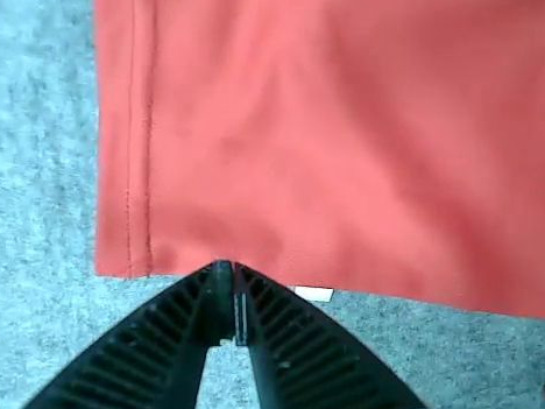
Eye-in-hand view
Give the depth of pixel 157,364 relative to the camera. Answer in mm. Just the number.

94

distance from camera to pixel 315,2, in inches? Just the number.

7.0

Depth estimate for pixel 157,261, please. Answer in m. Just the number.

0.211

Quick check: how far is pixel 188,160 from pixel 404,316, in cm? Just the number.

11.0

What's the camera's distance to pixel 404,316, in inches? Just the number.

8.8

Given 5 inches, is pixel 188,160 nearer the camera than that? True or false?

false

